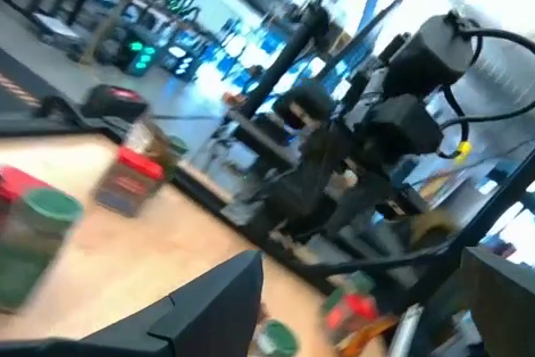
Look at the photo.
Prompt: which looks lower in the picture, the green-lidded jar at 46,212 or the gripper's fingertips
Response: The gripper's fingertips

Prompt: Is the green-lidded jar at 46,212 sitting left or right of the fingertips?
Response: Left

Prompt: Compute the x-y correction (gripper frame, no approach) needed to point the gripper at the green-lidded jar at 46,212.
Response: 22.5 cm to the left; 4.6 cm down

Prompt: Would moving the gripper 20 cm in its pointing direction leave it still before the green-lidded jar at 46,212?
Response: No

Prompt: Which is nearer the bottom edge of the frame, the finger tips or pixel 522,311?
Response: Pixel 522,311

